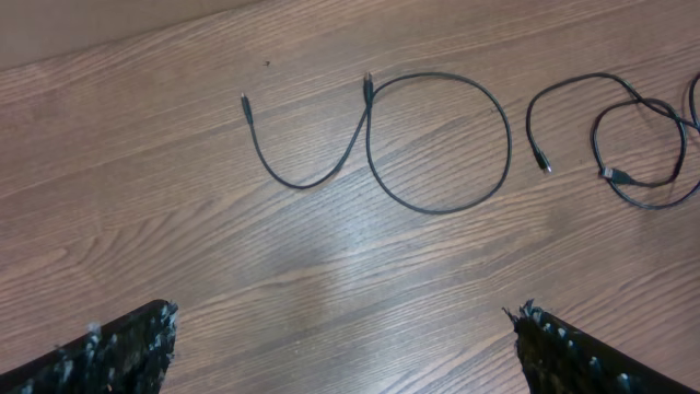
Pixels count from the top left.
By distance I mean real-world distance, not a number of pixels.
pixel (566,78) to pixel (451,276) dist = 33.8 cm
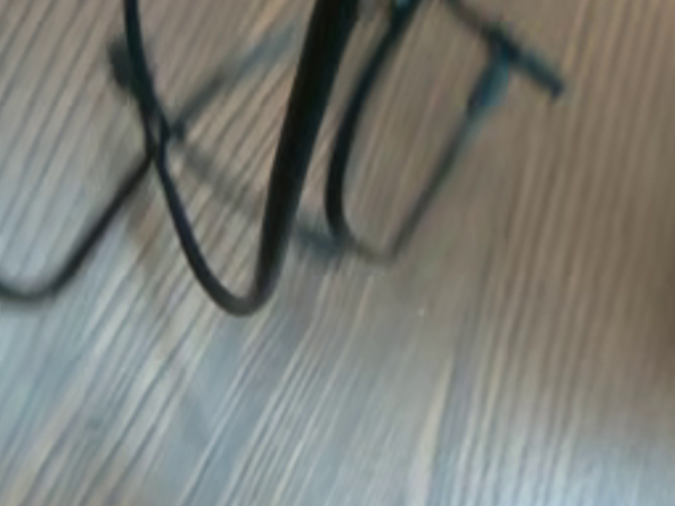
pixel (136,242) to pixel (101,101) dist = 7.1 cm
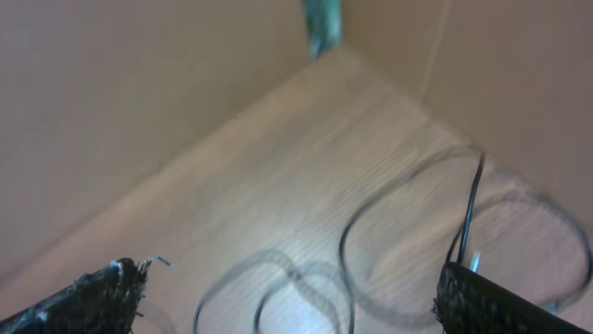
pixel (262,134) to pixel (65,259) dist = 41.7 cm
